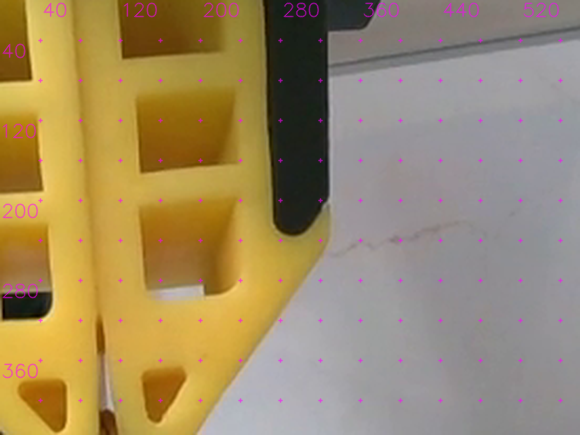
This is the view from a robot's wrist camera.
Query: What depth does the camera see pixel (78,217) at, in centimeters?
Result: Roughly 8 cm.
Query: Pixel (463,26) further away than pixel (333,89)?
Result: Yep.
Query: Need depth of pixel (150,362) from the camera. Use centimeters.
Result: Roughly 9 cm.
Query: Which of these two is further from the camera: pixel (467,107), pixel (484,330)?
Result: Pixel (467,107).
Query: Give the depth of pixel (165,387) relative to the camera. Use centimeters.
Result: Roughly 9 cm.
